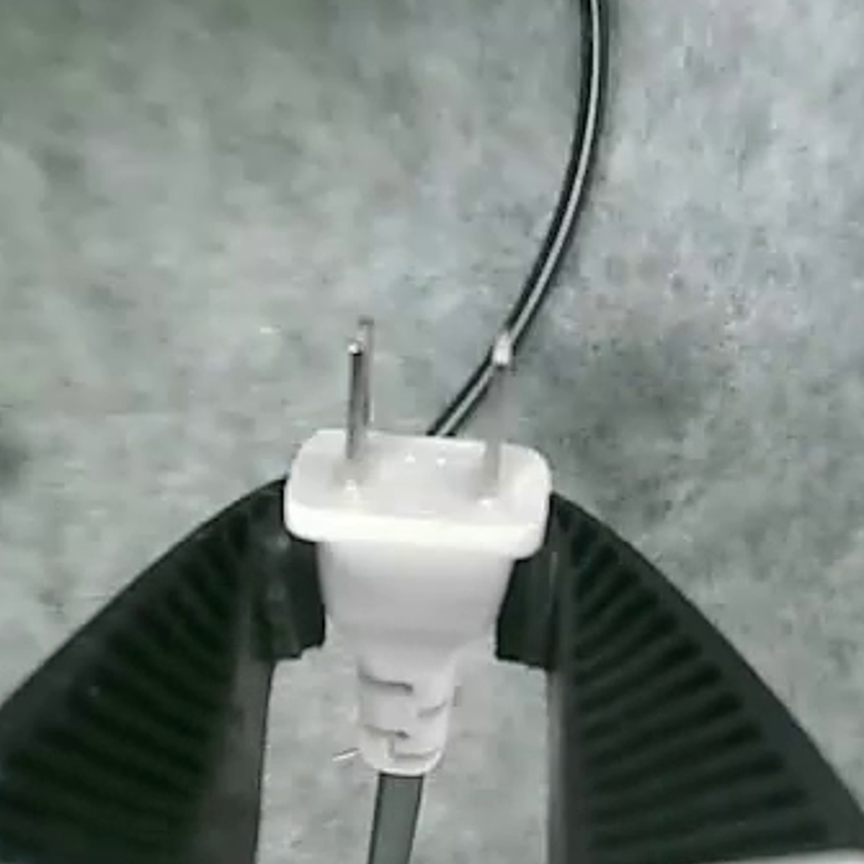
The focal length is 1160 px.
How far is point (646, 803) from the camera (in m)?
0.09
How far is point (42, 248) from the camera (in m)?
0.16
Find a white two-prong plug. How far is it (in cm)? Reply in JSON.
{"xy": [419, 522], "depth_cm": 11.7}
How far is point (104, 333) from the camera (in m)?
0.17
